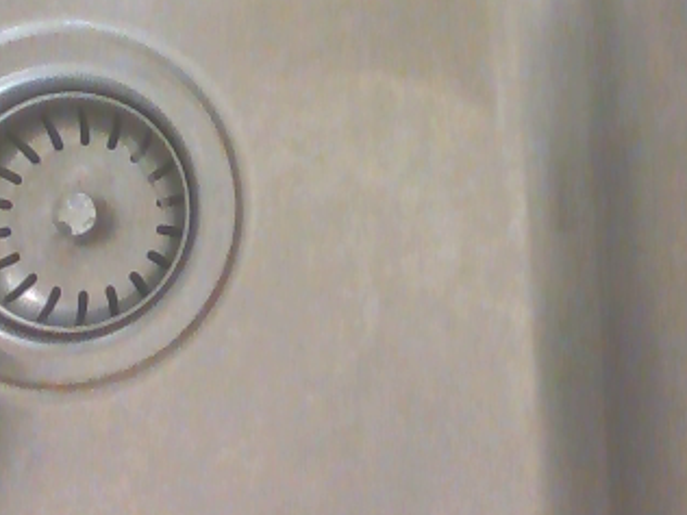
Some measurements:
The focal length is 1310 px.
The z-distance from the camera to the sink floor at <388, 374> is 397mm.
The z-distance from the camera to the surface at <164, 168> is 400mm.
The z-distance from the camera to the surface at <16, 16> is 406mm.
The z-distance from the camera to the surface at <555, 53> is 386mm.
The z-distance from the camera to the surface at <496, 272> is 396mm.
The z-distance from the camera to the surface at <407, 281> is 397mm.
